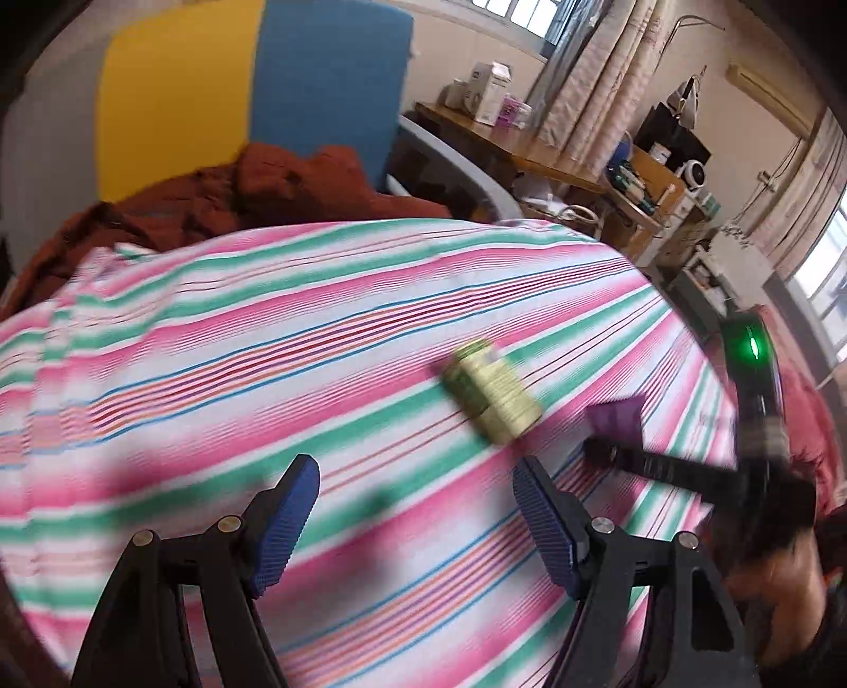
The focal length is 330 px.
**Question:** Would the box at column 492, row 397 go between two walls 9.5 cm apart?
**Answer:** yes

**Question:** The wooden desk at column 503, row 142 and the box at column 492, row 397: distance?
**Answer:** That's roughly 81.4 cm.

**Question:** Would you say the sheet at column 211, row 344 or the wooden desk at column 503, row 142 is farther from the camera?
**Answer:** The wooden desk is more distant.

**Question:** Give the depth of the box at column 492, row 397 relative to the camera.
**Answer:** The depth is 20.1 cm.

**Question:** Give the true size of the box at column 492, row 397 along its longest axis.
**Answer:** It comes to about 7.1 cm.

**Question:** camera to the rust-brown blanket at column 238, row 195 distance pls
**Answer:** It's roughly 40.2 cm from the lens.

